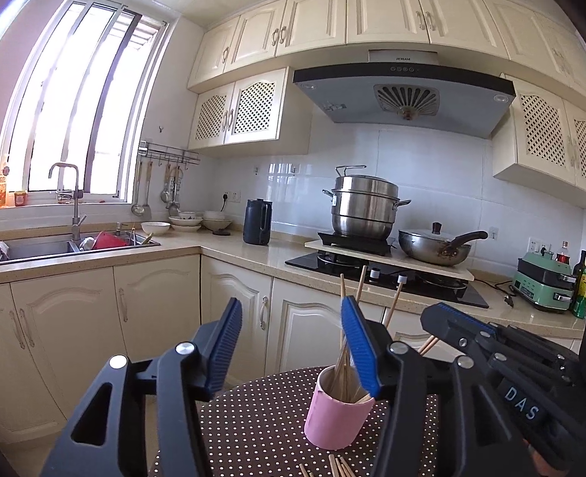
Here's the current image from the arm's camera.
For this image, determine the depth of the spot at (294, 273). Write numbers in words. eighty-three centimetres
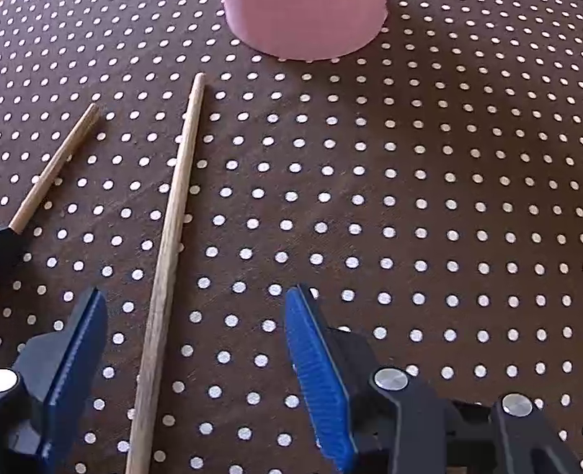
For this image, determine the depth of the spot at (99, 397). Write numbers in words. fourteen centimetres
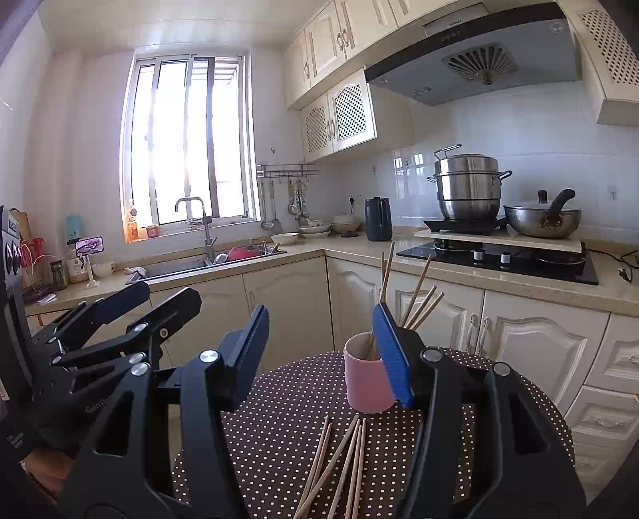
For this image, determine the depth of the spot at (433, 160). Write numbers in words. one hundred thirty-two centimetres
